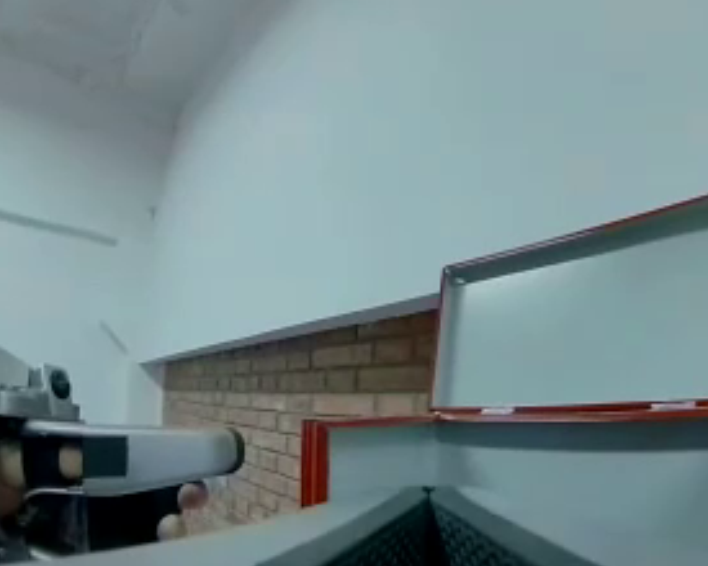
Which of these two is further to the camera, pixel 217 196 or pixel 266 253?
pixel 217 196

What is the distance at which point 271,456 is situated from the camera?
1137mm

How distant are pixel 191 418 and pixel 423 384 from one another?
144.0 cm

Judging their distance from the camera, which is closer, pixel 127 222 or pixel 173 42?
pixel 173 42

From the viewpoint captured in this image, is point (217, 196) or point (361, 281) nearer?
point (361, 281)

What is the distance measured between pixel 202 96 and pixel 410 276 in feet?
6.870

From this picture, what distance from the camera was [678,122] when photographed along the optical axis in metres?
0.308

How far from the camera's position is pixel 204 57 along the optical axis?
2161 mm

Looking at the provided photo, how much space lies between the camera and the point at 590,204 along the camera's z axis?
1.253 feet

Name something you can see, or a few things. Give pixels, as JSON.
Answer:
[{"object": "box", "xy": [583, 469]}]

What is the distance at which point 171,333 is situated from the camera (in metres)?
1.668

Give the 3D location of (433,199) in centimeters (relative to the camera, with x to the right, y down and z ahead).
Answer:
(12.0, -13.0, 58.3)

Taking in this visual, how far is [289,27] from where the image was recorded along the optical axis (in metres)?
1.273

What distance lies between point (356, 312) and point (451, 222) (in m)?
0.251

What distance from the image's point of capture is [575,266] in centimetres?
37.8

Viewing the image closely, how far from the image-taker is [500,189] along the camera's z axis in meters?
0.487

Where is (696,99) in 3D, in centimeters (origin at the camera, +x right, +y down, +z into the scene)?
(35.5, -20.4, 29.2)

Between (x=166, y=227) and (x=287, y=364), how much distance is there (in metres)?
1.395
